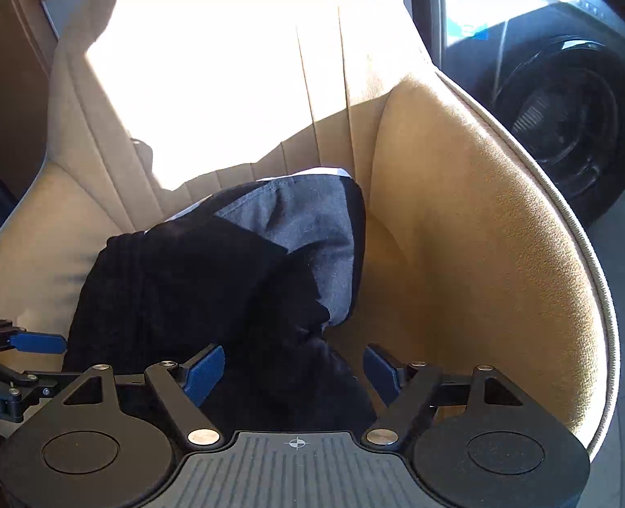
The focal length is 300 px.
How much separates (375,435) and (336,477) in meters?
0.016

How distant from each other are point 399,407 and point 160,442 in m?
0.057

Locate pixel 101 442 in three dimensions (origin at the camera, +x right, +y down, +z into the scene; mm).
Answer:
(-44, 39, 44)

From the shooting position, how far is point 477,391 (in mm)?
69

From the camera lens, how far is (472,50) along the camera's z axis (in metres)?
0.374

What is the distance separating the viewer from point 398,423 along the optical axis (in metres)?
0.061

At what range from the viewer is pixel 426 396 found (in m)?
0.071

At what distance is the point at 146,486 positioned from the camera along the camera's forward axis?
0.036m

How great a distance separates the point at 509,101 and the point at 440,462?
616 mm

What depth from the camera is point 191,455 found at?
0.048 m

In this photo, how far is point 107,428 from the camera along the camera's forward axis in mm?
48

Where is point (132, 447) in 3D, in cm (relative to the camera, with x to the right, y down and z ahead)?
(-3.7, 3.9, 4.5)

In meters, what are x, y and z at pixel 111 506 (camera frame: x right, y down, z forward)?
(-0.033, 0.041, 0.028)

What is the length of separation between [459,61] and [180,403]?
0.570 metres

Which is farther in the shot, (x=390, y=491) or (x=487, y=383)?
(x=487, y=383)

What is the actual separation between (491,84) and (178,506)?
2.034ft

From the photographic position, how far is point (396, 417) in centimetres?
6.4

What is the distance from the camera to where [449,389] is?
0.075 meters

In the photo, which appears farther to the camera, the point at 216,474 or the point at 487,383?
the point at 487,383

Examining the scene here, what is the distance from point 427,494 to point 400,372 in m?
0.053
